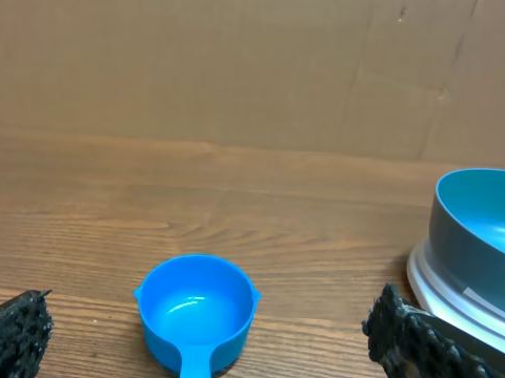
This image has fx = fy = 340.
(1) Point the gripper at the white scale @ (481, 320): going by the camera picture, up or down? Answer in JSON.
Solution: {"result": "down"}
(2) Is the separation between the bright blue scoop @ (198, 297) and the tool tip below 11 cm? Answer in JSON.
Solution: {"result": false}
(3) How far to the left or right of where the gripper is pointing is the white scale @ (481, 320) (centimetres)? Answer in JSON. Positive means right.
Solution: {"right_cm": 20.5}
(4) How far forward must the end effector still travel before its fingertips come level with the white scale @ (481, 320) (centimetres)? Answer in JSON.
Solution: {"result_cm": 12.0}
